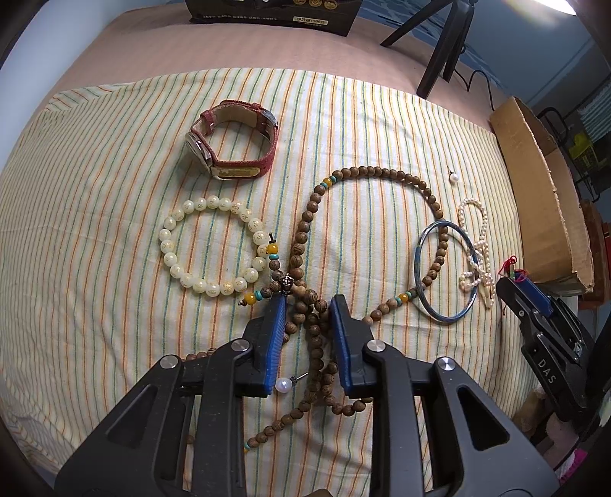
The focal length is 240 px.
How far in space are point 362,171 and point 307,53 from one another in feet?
0.547

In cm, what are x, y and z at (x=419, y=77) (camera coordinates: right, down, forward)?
(15.1, -21.8, 23.1)

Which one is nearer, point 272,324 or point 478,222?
point 272,324

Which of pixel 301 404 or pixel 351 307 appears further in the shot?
pixel 351 307

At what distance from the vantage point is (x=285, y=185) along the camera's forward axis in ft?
0.460

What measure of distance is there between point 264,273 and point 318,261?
0.100ft

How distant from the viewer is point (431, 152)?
0.581 ft

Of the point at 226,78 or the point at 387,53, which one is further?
the point at 387,53

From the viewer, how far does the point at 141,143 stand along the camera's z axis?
129 mm

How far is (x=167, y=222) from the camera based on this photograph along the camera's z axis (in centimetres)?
11.7

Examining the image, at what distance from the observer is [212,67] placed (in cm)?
16.6

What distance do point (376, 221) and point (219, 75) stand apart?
0.180m

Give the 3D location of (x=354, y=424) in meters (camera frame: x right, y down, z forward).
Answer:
(0.029, 0.108, 0.106)

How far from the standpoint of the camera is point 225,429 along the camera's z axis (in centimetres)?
4.2

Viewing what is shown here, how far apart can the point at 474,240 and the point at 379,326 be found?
0.115m

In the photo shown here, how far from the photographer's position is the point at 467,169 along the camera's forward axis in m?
0.183

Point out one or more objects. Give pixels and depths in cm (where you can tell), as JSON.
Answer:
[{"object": "blue bangle", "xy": [445, 271]}, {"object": "red-strapped watch", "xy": [233, 141], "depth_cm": 14.4}, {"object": "long wooden bead necklace", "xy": [305, 229]}, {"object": "cream bead bracelet", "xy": [214, 249]}, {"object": "pearl stud", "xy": [284, 384], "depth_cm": 10.5}, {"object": "pearl strand", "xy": [487, 268]}]

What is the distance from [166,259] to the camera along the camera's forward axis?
0.111 m
